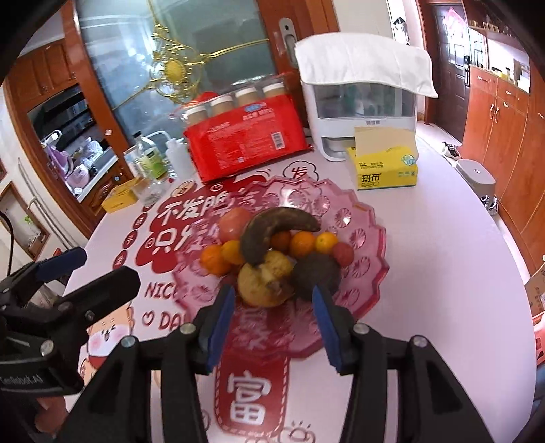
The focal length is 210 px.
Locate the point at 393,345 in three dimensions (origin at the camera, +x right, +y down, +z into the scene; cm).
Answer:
(5.1, 4.7, 6.8)

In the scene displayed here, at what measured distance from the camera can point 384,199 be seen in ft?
1.142

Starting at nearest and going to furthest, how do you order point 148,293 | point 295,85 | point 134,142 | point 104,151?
point 148,293 → point 295,85 → point 134,142 → point 104,151

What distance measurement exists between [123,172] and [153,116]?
122.9 centimetres

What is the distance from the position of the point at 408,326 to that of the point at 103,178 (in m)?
1.886

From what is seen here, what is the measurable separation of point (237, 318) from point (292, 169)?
34.9 cm

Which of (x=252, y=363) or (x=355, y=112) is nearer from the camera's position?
(x=252, y=363)

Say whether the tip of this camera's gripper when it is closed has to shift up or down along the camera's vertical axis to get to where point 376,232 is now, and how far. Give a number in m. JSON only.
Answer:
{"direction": "up", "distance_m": 0.039}

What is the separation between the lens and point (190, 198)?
0.502m

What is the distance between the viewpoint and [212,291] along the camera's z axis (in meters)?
0.266

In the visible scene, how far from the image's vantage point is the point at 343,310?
0.093 meters

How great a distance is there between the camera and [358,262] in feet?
0.783

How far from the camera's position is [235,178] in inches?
19.94

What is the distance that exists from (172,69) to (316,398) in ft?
2.666

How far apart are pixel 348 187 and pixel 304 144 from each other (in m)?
0.183

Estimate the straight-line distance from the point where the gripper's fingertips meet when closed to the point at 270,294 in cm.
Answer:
10.3

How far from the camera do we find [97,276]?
0.400 metres

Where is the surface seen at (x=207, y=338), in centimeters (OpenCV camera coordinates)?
(-2.7, 4.2, 7.4)

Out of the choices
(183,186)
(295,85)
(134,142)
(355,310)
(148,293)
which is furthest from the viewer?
(134,142)

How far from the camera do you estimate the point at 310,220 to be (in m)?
0.291

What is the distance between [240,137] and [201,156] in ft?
0.347

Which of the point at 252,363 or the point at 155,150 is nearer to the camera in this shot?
the point at 252,363

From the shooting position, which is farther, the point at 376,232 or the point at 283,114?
the point at 283,114

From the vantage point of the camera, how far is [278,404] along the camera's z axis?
18.3 cm

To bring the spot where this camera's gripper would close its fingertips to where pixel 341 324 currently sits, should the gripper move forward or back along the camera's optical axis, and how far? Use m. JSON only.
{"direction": "back", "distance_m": 0.047}

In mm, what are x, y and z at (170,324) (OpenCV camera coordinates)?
(-164, 143, 281)

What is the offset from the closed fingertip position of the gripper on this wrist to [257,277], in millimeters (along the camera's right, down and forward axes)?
(-19, 11, 99)
